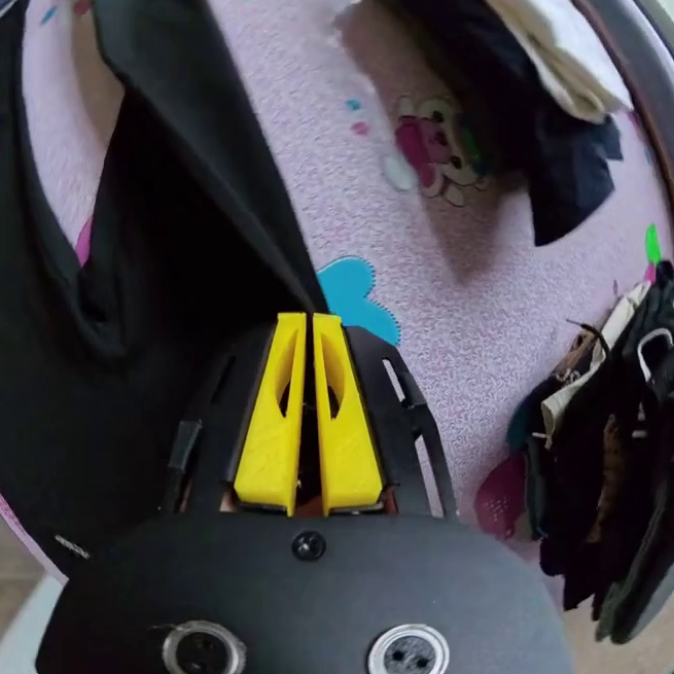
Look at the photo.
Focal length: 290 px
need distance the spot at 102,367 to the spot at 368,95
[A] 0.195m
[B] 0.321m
[B]
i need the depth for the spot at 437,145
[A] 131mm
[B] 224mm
[B]
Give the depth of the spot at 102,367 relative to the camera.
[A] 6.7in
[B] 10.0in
[A]
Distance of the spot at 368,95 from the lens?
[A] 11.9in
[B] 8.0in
[B]
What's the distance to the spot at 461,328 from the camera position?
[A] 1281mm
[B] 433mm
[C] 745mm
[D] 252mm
[D]
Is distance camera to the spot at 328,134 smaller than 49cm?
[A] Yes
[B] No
[A]
